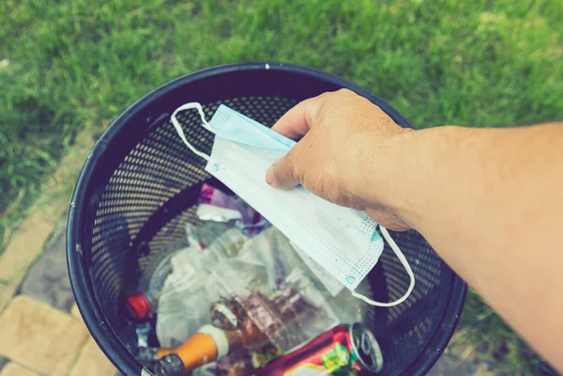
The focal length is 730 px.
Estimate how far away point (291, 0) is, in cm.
85.1
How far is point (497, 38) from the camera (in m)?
0.851
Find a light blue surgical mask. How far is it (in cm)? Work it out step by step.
Location: (292, 206)
Endpoints: (181, 106), (404, 298)
Apparent span = sqrt((404 - 181)^2 + (298 - 106)^2) = 294 px
Real span: about 23.0 cm
Distance = focal length * real span / apparent span = 730 * 23.0 / 294 = 57.1 cm
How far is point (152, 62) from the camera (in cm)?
80.9
